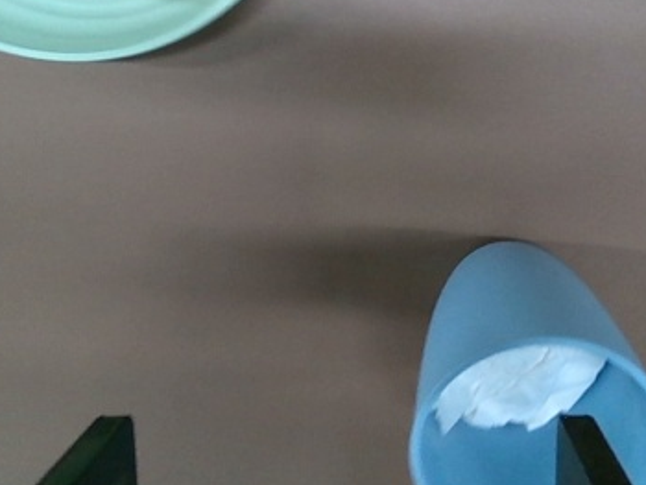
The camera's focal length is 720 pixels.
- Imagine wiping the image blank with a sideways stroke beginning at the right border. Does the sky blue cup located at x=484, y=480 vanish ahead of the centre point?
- Yes.
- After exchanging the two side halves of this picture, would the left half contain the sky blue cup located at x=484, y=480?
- Yes.
